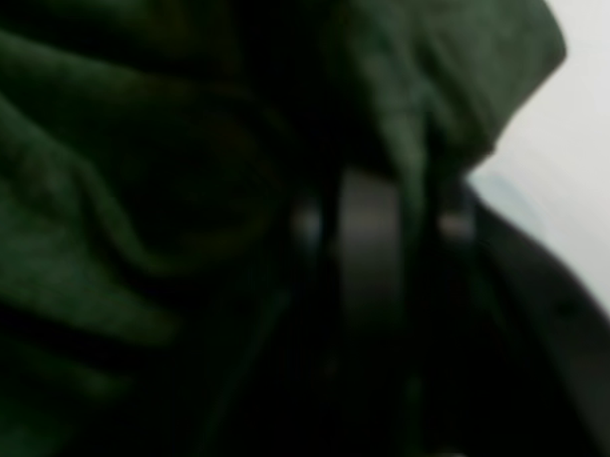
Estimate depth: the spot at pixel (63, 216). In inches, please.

5.0 in

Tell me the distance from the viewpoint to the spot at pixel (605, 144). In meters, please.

0.139 m

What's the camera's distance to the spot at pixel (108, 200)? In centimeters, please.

12.7 cm

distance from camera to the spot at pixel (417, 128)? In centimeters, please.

10.2 cm

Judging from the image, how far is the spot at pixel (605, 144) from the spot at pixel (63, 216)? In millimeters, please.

100 mm

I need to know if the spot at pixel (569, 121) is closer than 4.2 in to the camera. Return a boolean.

false

